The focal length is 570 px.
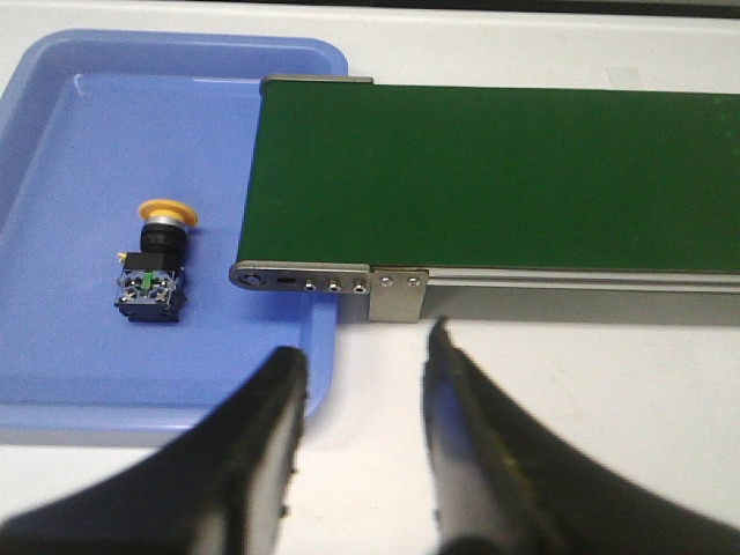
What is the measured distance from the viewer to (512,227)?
1.104ft

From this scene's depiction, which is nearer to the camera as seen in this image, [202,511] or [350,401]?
[202,511]

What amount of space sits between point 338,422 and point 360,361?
0.133ft

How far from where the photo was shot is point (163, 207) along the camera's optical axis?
1.236 feet

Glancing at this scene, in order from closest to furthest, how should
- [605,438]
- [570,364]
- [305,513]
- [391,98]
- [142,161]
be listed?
1. [305,513]
2. [605,438]
3. [570,364]
4. [391,98]
5. [142,161]

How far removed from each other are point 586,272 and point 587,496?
0.277 m

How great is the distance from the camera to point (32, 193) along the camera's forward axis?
42.0cm

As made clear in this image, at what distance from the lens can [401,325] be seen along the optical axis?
0.375 meters

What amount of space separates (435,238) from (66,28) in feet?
1.367

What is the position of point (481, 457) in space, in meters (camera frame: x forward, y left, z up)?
(0.081, -0.016, -0.029)

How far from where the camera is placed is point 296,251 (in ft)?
1.061

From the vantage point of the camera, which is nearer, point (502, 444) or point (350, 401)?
point (502, 444)

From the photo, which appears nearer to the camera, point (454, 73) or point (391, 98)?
point (391, 98)

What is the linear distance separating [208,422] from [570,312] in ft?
1.111

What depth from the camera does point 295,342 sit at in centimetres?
36.5

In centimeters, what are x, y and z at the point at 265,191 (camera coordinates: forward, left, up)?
(34.7, 6.5, 3.7)

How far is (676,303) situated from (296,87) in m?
0.300

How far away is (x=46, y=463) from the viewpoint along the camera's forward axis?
322 mm

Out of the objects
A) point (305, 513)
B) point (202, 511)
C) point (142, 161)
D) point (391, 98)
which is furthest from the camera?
point (142, 161)

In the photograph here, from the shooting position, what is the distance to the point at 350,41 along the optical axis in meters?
0.528

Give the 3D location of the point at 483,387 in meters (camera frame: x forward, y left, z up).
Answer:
(0.096, -0.019, -0.023)

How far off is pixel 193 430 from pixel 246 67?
44.2 cm

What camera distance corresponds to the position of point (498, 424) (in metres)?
0.084
